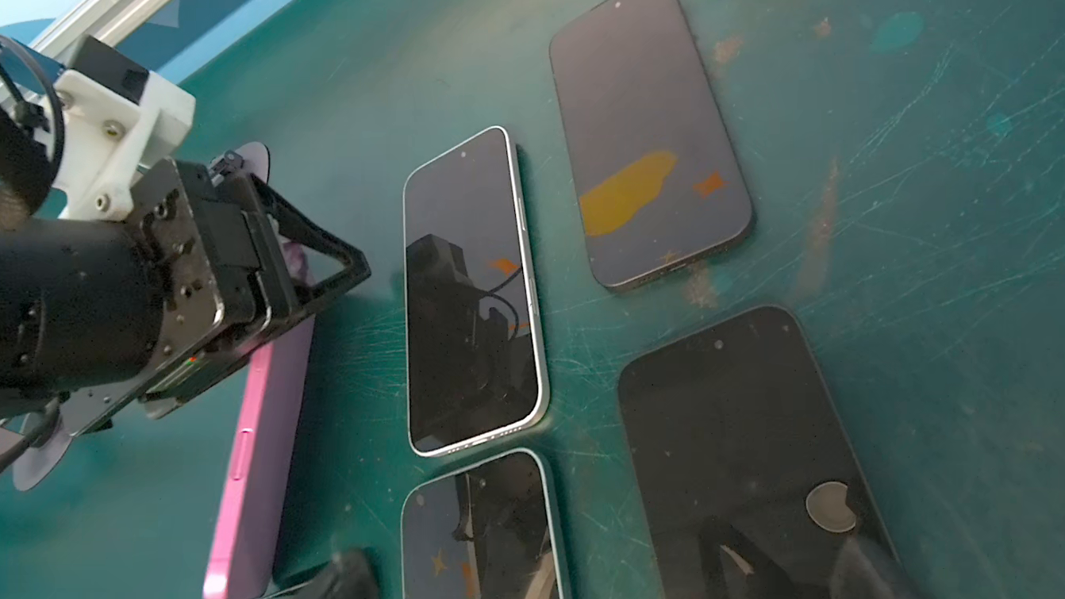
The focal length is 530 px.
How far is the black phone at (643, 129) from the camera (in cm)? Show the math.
Real span ≈ 7.1 cm
Opposite edges: (569, 156), (715, 104)
Span in pixels = √((715 − 569)² + (156 − 104)²) = 155 px
Distance = focal length × real span ÷ span in pixels = 530 × 7.1 ÷ 155 = 24.3 cm
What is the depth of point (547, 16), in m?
0.312
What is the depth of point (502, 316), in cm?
24.3
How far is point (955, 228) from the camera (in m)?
0.177
